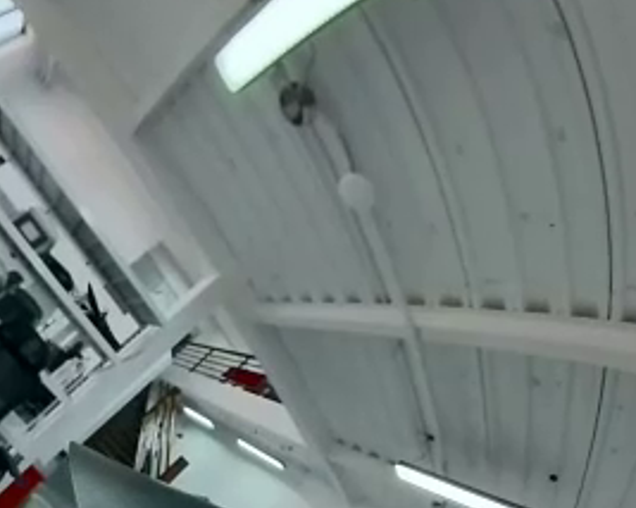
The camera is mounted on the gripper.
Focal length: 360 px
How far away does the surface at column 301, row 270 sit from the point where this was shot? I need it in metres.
2.833 m
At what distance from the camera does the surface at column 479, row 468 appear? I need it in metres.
2.674 m
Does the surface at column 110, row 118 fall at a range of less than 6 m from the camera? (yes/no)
yes
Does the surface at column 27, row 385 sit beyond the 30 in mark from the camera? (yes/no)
yes
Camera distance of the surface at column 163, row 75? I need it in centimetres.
215.0 cm
